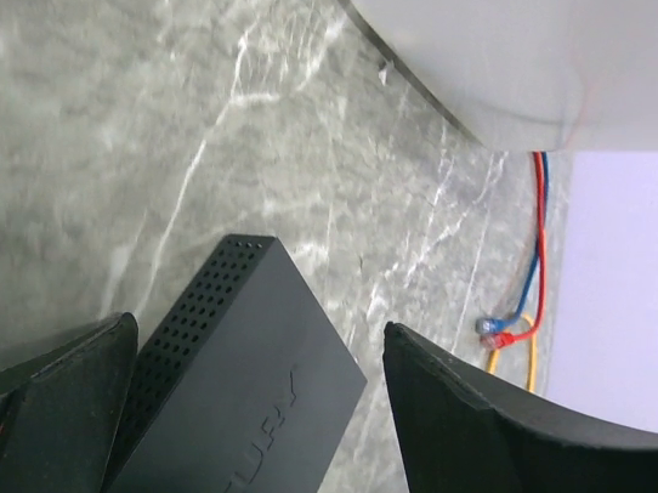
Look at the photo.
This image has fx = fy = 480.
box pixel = 239,429
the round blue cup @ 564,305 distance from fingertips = Round blue cup not found.
